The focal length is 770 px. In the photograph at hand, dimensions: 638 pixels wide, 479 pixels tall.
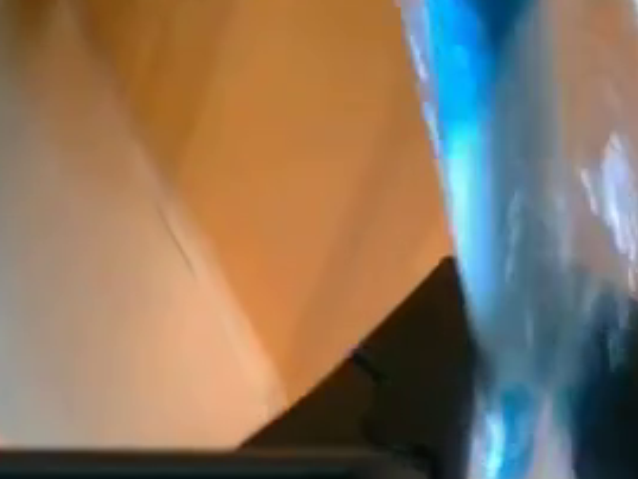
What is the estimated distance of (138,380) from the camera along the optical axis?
166mm

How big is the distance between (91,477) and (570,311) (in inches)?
2.53

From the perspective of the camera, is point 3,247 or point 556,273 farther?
point 3,247

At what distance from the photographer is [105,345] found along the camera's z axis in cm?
16.2

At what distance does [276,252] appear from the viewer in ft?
0.559

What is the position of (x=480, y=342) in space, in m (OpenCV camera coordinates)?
(0.019, 0.012, 0.089)

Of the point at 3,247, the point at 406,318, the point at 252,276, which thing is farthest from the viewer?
the point at 252,276

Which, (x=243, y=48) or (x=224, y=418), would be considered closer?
(x=243, y=48)

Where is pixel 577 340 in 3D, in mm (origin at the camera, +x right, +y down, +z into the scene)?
(29, 11, 84)

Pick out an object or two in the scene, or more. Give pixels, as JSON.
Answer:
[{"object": "wrapped blue toothbrush", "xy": [475, 48]}]

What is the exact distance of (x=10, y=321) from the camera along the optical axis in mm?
147

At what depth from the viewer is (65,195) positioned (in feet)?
0.528

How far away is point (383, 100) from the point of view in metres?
0.154

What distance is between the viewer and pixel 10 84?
154 millimetres

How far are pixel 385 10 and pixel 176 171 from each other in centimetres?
5.6

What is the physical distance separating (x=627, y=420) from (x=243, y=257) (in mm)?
112

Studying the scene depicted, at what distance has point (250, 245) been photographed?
171mm
